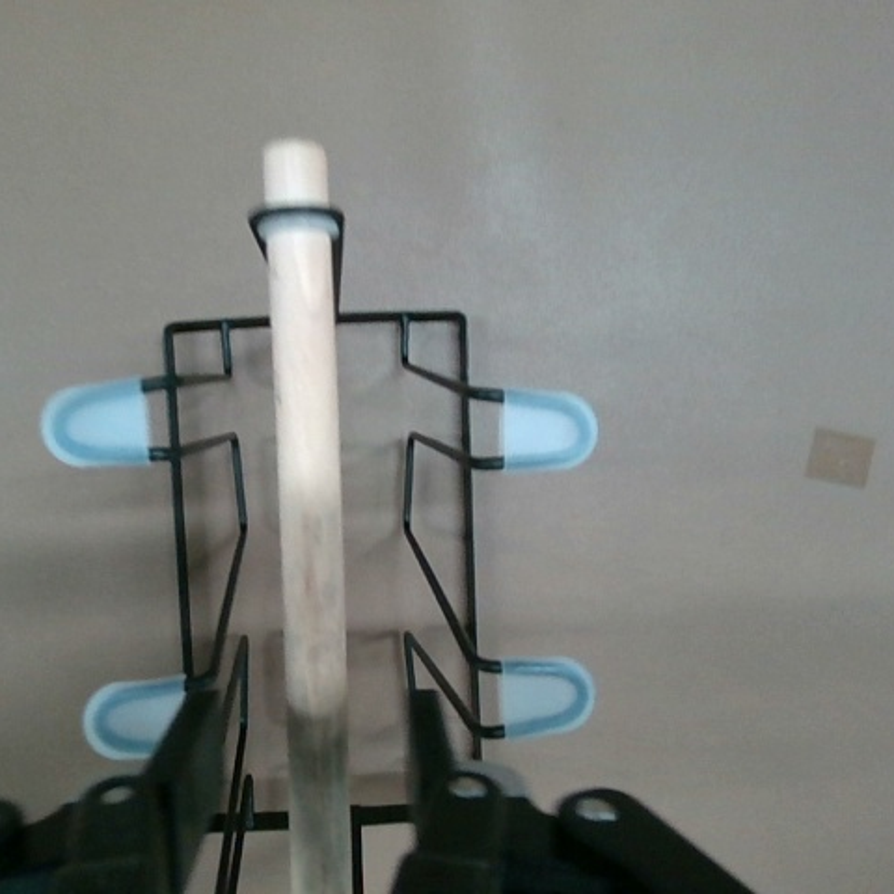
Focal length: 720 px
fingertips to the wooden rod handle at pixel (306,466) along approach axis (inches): 0.5
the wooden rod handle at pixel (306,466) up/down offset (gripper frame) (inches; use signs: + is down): -2.3
